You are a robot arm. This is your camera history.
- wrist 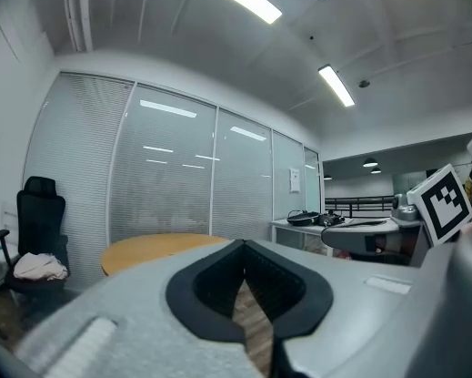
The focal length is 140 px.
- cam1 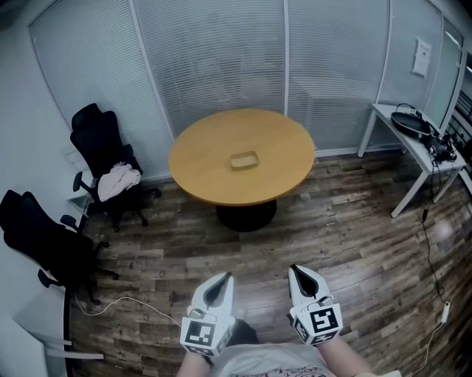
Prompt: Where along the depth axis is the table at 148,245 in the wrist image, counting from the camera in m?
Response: 0.94 m

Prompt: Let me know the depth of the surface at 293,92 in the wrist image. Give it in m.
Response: 2.64 m

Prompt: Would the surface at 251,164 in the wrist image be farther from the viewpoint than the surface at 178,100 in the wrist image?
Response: Yes

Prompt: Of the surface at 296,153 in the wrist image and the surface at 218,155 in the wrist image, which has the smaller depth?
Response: The surface at 218,155 in the wrist image

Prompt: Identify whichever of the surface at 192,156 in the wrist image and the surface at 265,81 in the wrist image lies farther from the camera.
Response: The surface at 265,81 in the wrist image

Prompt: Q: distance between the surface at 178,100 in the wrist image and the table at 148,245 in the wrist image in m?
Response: 1.58 m

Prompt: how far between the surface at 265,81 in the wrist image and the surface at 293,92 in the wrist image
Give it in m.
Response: 0.81 m

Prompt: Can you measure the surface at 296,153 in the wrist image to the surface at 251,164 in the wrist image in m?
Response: 1.35 m

